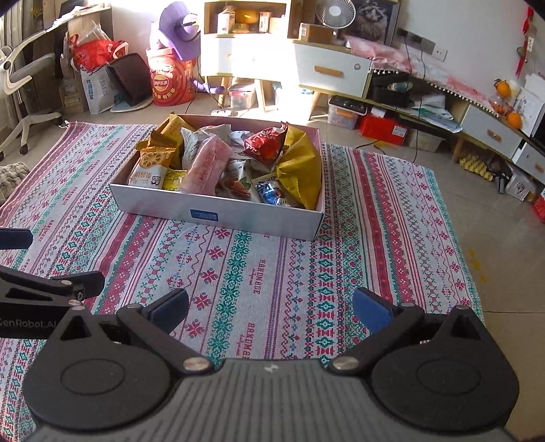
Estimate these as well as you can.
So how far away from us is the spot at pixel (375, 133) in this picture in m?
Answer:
It's roughly 1.115m from the lens.
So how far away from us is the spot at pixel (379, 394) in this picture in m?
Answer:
It's roughly 0.043m from the lens.
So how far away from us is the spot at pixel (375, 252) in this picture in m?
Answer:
It's roughly 0.284m from the lens.
